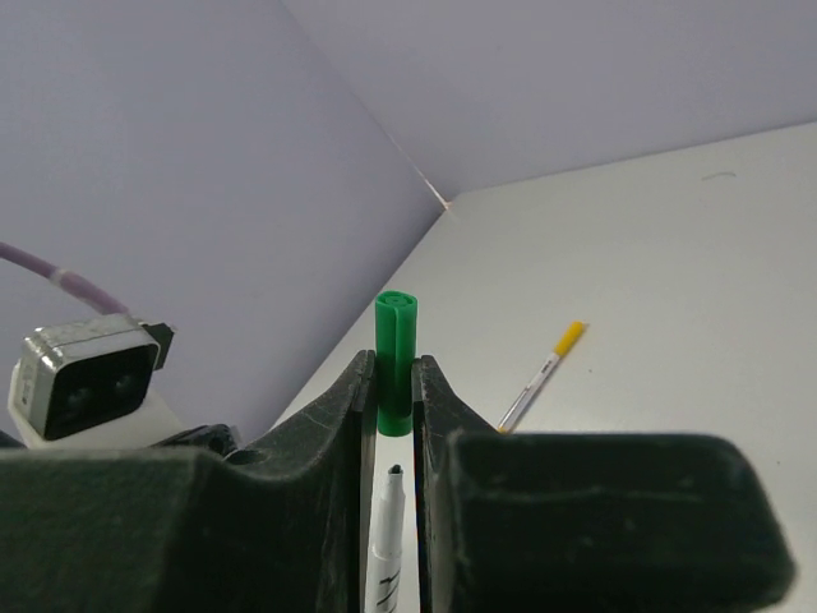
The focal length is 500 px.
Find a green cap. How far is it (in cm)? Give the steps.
Position in the image: (397, 342)
Opposite edges: (396, 291), (396, 436)
Span in pixels = 436 - 291 = 145 px
True span ≈ 4.3 cm
Distance = focal length * true span / span in pixels = 500 * 4.3 / 145 = 14.8 cm
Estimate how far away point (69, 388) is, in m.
0.19
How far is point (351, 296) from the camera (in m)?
0.91
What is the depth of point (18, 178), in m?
0.63
